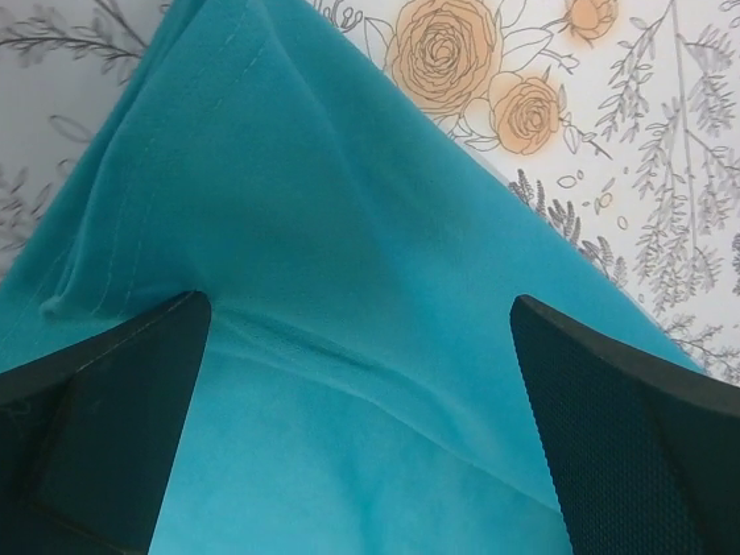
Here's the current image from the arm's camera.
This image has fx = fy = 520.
Prompt: How far apart sideways are the gripper tips and the teal cloth at (260, 173), and in what direction?
Response: left: 2.7 centimeters

Prompt: depth of the teal cloth at (260, 173)
Response: 14.8 centimeters

